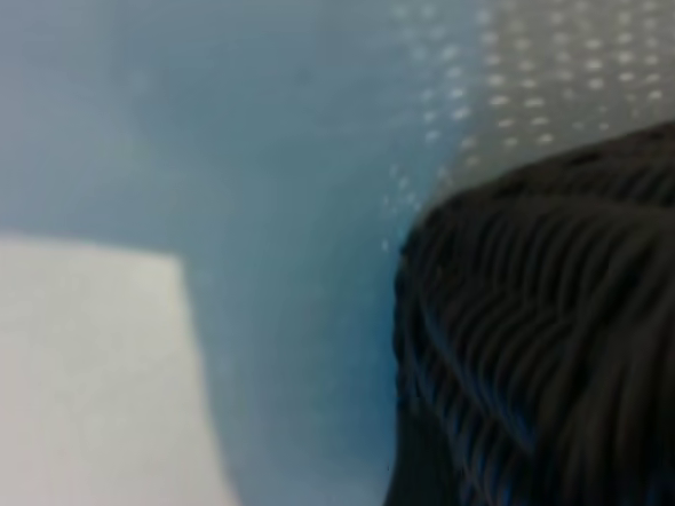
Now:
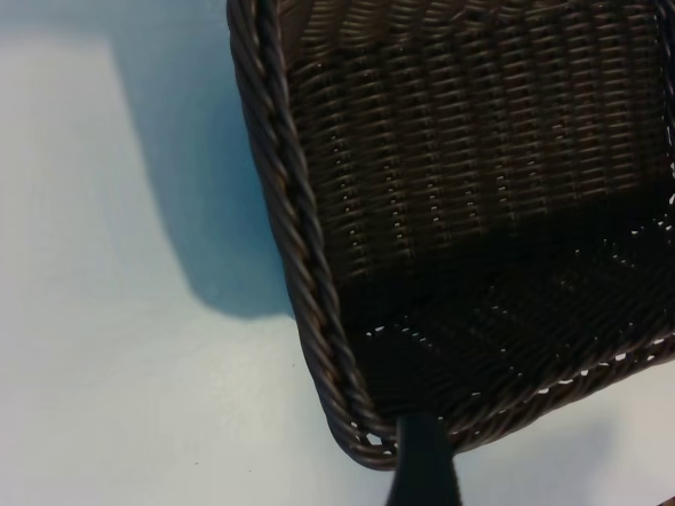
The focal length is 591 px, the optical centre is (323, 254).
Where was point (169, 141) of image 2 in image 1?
[234, 373]
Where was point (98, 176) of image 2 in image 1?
[111, 444]
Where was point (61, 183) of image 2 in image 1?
[44, 467]
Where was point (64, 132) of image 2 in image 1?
[53, 393]
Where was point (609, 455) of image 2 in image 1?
out of view
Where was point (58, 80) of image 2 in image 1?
[46, 316]
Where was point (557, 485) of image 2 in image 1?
out of view
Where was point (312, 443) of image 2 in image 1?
out of view
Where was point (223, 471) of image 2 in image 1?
out of view
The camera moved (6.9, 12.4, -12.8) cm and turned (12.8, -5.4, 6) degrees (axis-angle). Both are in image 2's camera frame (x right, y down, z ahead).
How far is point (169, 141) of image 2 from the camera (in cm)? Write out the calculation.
Match in image 1: (234, 373)
Lens distortion: small
Without the rotation = (234, 373) rotated by (-12.8, 5.4, -6) degrees = (307, 524)
Disparity in y = 524 - 141 = 383 px
Pixels from centre = 524 - 254 = 270 px
Depth = (focal length * move down - pixels from centre * move ahead) / disparity = (591 * 12.4 - 270 * (-12.8)) / 383 = (7328.4 - (-3456)) / 383 = 10784.4 / 383 = 28.2 cm
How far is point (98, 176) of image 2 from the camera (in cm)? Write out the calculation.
Match in image 1: (111, 444)
Lens distortion: small
Without the rotation = (111, 444) rotated by (-12.8, 5.4, -6) degrees = (183, 616)
Disparity in y = 616 - 176 = 440 px
Pixels from centre = 616 - 254 = 362 px
Depth = (focal length * move down - pixels from centre * move ahead) / disparity = (591 * 12.4 - 362 * (-12.8)) / 440 = (7328.4 - (-4633.6)) / 440 = 11962 / 440 = 27.2 cm
